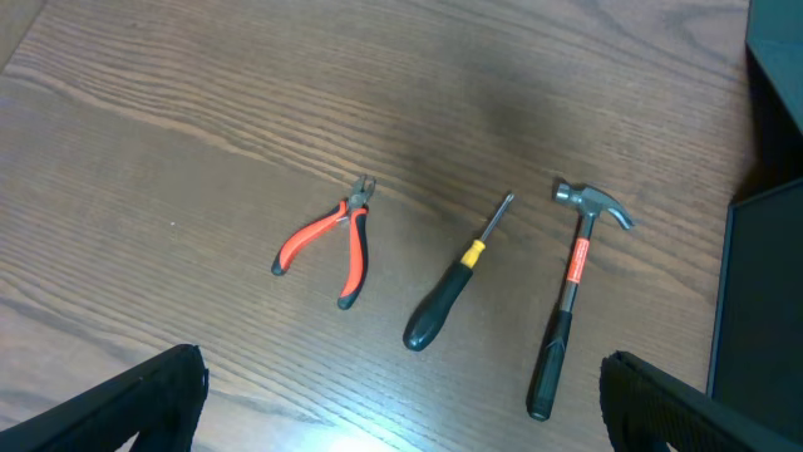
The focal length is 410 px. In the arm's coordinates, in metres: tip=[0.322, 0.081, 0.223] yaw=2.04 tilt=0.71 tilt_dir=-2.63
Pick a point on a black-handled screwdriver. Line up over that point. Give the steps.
Black-handled screwdriver: at (428, 319)
Spot straight below the gripper: (411, 345)
Gap right in the image: about 0.013 m
Gap up in the image: about 0.019 m
Image right, in the arm's axes = (cos(yaw), sin(yaw)) = (cos(2.04), sin(2.04)) = (-0.452, 0.892)
Image up, in the arm's axes = (-sin(yaw), cos(yaw)) = (-0.892, -0.452)
Move = gap right * image right + gap up * image up = 0.013 * (-0.452, 0.892) + 0.019 * (-0.892, -0.452) = (-0.023, 0.003) m
Target = tip + move = (0.322, 0.081) + (-0.023, 0.003) = (0.299, 0.084) m
Length of the move = sqrt((-0.023)^2 + 0.003^2) = 0.023 m
Lined up before the move (within 0.02 m)? 0.023 >= 0.02, so no
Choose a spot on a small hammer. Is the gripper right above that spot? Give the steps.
Small hammer: at (590, 200)
Spot straight below the gripper: (411, 345)
Gap right in the image: about 0.146 m
Gap up in the image: about 0.115 m
Image right, in the arm's axes = (cos(yaw), sin(yaw)) = (cos(2.04), sin(2.04)) = (-0.452, 0.892)
Image up, in the arm's axes = (-sin(yaw), cos(yaw)) = (-0.892, -0.452)
Move = gap right * image right + gap up * image up = 0.146 * (-0.452, 0.892) + 0.115 * (-0.892, -0.452) = (-0.169, 0.078) m
Target = tip + move = (0.322, 0.081) + (-0.169, 0.078) = (0.153, 0.159) m
Length of the move = sqrt((-0.169)^2 + 0.078^2) = 0.186 m
Lined up (within 0.02 m)? 0.186 >= 0.02, so no
